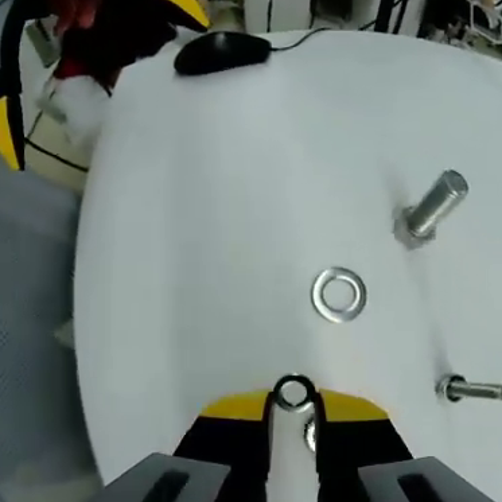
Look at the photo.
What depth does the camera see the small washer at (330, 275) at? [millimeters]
180

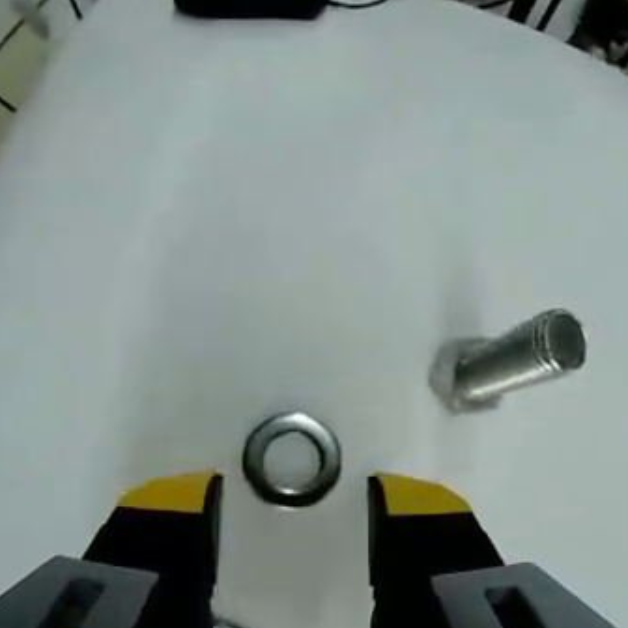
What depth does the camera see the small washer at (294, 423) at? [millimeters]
137

